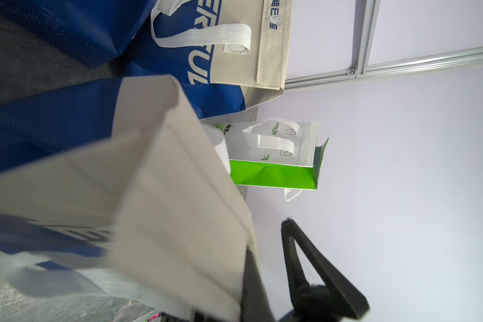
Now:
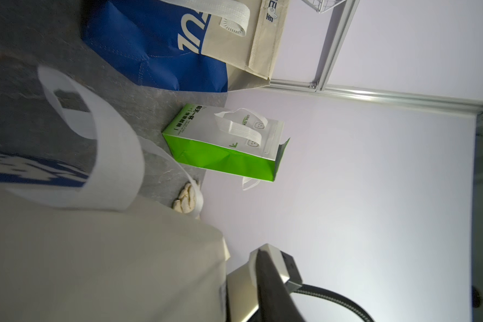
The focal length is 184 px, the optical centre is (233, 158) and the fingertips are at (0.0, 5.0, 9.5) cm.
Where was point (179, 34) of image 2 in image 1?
[189, 71]
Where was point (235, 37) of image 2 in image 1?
[240, 57]
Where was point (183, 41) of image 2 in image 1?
[193, 76]
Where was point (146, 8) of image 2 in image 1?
[159, 57]
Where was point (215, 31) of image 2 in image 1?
[220, 58]
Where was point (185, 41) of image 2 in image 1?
[194, 76]
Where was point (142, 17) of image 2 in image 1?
[157, 65]
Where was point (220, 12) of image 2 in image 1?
[221, 39]
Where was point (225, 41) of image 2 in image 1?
[231, 64]
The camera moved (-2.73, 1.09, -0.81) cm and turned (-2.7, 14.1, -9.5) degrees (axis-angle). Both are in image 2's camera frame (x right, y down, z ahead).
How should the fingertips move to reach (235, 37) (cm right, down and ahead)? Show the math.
Same point in image 1: (240, 57)
Lens distortion: small
Without the rotation = (240, 57) rotated by (2.7, -14.1, 9.5) degrees = (212, 43)
Disparity in x = 212 − 235 = -23 px
Pixels from centre = 212 − 233 = -21 px
Depth = (focal length × move right − pixels from centre × move ahead) / disparity = (184 × (-2.73) − (-21) × (-0.81)) / (-23) = (-502.32 − 17.01) / (-23) = -519.33 / (-23) = 22.6 cm
Right of the camera ≈ 0.1 cm
Down from the camera ≈ -13.9 cm
Offset = (right, down, depth) − fingertips = (0.1, -13.9, 22.6) − (0.0, 5.0, 9.5) = (0.1, -18.9, 13.1) cm
Between the fingers? no
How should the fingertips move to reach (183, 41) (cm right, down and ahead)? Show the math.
Same point in image 1: (193, 76)
Lens distortion: small
Without the rotation = (193, 76) rotated by (2.7, -14.1, 9.5) degrees = (157, 48)
Disparity in x = 157 − 183 = -26 px
Pixels from centre = 157 − 233 = -76 px
Depth = (focal length × move right − pixels from centre × move ahead) / disparity = (184 × (-2.73) − (-76) × (-0.81)) / (-26) = (-502.32 − 61.56) / (-26) = -563.88 / (-26) = 21.7 cm
Right of the camera ≈ -6.0 cm
Down from the camera ≈ -13.0 cm
Offset = (right, down, depth) − fingertips = (-6.0, -13.0, 21.7) − (0.0, 5.0, 9.5) = (-6.0, -18.0, 12.2) cm
Between the fingers? no
